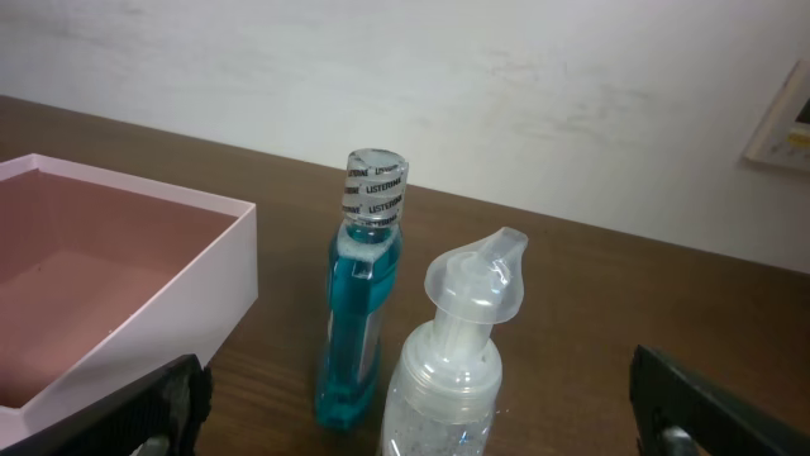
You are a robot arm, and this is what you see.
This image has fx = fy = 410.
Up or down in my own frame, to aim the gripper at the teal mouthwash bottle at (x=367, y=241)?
down
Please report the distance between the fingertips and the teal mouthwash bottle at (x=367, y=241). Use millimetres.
119
